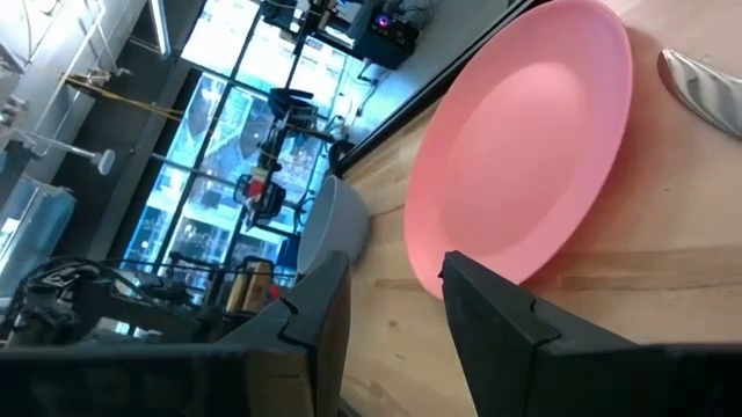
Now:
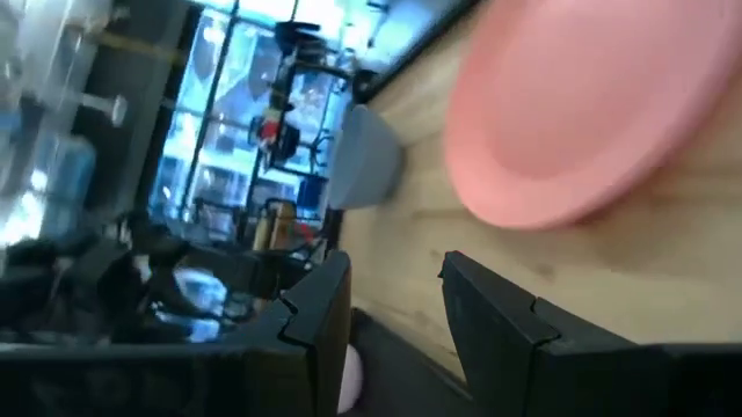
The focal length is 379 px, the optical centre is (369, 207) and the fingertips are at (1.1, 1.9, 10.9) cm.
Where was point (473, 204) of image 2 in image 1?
[423, 275]
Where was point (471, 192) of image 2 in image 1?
[422, 264]
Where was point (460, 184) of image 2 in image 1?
[414, 255]
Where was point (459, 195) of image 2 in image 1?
[413, 265]
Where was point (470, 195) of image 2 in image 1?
[421, 266]
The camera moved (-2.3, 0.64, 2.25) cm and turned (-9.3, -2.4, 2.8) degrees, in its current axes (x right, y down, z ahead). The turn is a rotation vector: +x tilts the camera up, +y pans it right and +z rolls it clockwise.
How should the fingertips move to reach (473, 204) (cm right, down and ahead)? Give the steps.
Match in image 1: (423, 275)
Lens distortion: small
Without the rotation = (423, 275) rotated by (9.3, 2.4, -2.8) degrees = (440, 210)
Disparity in x = 440 - 473 = -33 px
Pixels from centre = 440 - 369 = 71 px
Depth = (focal length × move right - pixels from centre × move ahead) / disparity = (379 × (-2.3) - 71 × 2.25) / (-33) = (-871.7 - 159.75) / (-33) = -1031.45 / (-33) = 31.3 cm
Right of the camera = (x - centre x) × depth / focal length = (473 - 369) × 31.3 / 379 = 8.6 cm
Down from the camera = (y - centre y) × depth / focal length = (204 - 207) × 31.3 / 379 = -0.2 cm
Offset = (right, down, depth) - fingertips = (8.6, -0.2, 31.3) - (1.1, 1.9, 10.9) = (7.5, -2.1, 20.4) cm
Is that point where the fingertips would close? no
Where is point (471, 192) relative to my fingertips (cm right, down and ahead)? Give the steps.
Match in image 1: (422, 264)
Lens distortion: small
Without the rotation = (422, 264) rotated by (9.3, 2.4, -2.8) degrees = (439, 199)
Disparity in x = 439 - 471 = -32 px
Pixels from centre = 439 - 369 = 70 px
Depth = (focal length × move right - pixels from centre × move ahead) / disparity = (379 × (-2.3) - 70 × 2.25) / (-32) = (-871.7 - 157.5) / (-32) = -1029.2 / (-32) = 32.2 cm
Right of the camera = (x - centre x) × depth / focal length = (471 - 369) × 32.2 / 379 = 8.7 cm
Down from the camera = (y - centre y) × depth / focal length = (192 - 207) × 32.2 / 379 = -1.3 cm
Offset = (right, down, depth) - fingertips = (8.7, -1.3, 32.2) - (1.1, 1.9, 10.9) = (7.6, -3.2, 21.3) cm
Is that point where the fingertips would close? no
